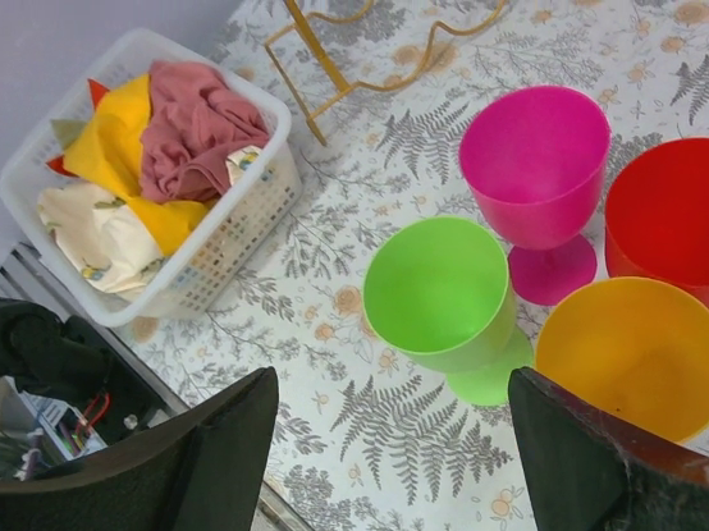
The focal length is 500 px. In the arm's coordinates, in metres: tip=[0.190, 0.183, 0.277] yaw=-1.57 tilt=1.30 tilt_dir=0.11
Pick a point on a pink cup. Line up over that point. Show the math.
Pink cup: at (535, 147)
Going straight down, the gripper lands at: (521, 467)
Error right in the image ≈ 0.044 m
Error up in the image ≈ 0.193 m
Image right, in the arm's axes = (cos(yaw), sin(yaw)) = (cos(-1.57), sin(-1.57)) = (0.001, -1.000)
Image up, in the arm's axes = (-sin(yaw), cos(yaw)) = (1.000, 0.001)
Move = error right * image right + error up * image up = 0.044 * (0.001, -1.000) + 0.193 * (1.000, 0.001) = (0.193, -0.044) m
New position = tip + move = (0.190, 0.183) + (0.193, -0.044) = (0.383, 0.139) m
Distance to move = sqrt(0.193^2 + (-0.044)^2) = 0.198 m
Already lined up (within 0.02 m)? 0.198 >= 0.02, so no
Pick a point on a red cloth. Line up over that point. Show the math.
Red cloth: at (202, 122)
Going straight down, the gripper lands at: (521, 467)
Error right in the image ≈ -0.259 m
Error up in the image ≈ 0.320 m
Image right, in the arm's axes = (cos(yaw), sin(yaw)) = (cos(-1.57), sin(-1.57)) = (0.001, -1.000)
Image up, in the arm's axes = (-sin(yaw), cos(yaw)) = (1.000, 0.001)
Move = error right * image right + error up * image up = -0.259 * (0.001, -1.000) + 0.320 * (1.000, 0.001) = (0.320, 0.259) m
New position = tip + move = (0.190, 0.183) + (0.320, 0.259) = (0.510, 0.442) m
Distance to move = sqrt(0.320^2 + 0.259^2) = 0.412 m
Already lined up (within 0.02 m)? 0.412 >= 0.02, so no
